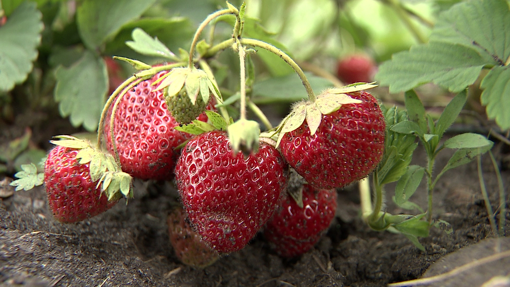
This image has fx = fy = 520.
Camera-to-curved stem at [114, 117] range, in metres? A rough figure will do. Just the number.
=> 0.18
How far does the green unripe strawberry at [184, 106] lie from the point of view of this shot, in metres? A rough figure will do. Just the number.
=> 0.16
Compute the depth of the ripe red strawberry at [228, 189] in camera coordinates. [metres] A rough figure will do. Just the number.
=> 0.16
Give the 3D distance separating the curved stem at [114, 117] and the green unripe strawberry at [184, 106]. [metres] A rough figure will do. Just the number.
=> 0.03
please estimate depth for the serrated green leaf at [431, 67]
[metres] A rough figure will do. Just the number.
=> 0.19
Under 0.29 meters from the camera, the strawberry cluster at [220, 167]?
=> yes
how far is it pixel [99, 37] to the green calyx at [319, 108]
[metres] A rough figure will do. Just the number.
=> 0.13
